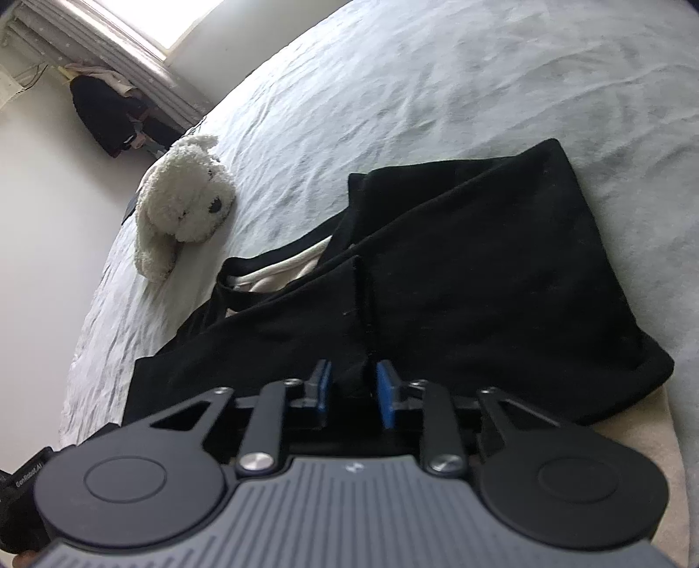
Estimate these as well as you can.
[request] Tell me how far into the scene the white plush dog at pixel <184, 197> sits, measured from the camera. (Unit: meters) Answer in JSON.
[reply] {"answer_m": 0.360}
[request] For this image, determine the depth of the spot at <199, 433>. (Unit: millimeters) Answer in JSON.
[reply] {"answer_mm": 64}
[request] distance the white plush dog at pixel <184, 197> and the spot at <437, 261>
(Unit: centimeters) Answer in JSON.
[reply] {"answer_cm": 33.9}
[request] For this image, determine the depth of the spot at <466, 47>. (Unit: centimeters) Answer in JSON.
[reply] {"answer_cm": 26.2}
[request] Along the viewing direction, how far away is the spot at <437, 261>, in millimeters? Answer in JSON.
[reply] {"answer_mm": 164}
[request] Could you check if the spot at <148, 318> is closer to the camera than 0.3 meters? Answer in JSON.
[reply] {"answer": false}
